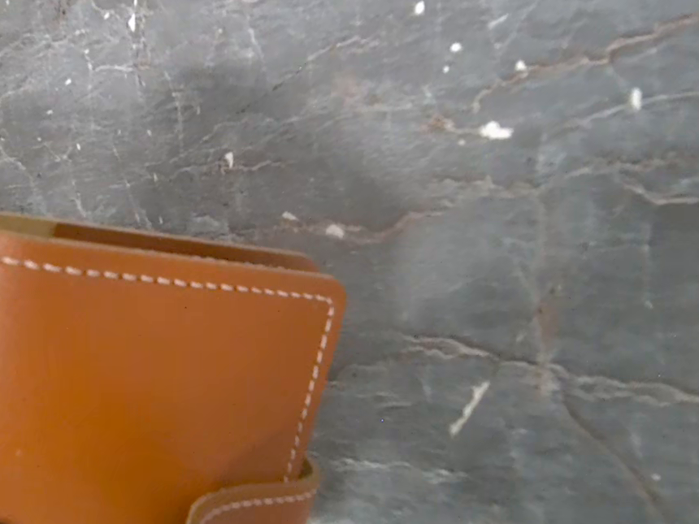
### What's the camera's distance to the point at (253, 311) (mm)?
95

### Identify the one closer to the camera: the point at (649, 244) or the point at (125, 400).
point at (125, 400)

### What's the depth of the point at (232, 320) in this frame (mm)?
93

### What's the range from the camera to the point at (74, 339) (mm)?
77

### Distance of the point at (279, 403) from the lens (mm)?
103

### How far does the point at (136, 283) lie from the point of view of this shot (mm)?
81

